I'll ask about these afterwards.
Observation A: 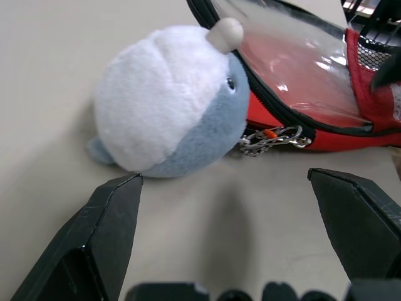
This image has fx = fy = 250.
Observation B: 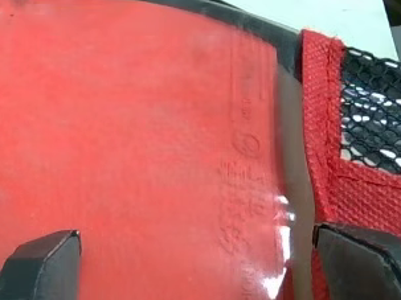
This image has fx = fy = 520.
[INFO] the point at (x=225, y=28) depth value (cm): 16.2
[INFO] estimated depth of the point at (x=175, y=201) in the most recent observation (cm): 12.6
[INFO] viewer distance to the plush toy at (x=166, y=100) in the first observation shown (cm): 9.8
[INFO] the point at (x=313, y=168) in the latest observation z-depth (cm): 12.9
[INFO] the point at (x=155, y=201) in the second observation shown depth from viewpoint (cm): 12.5
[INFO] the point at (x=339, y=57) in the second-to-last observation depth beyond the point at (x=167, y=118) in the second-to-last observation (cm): 10.4
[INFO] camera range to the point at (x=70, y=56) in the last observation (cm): 15.0
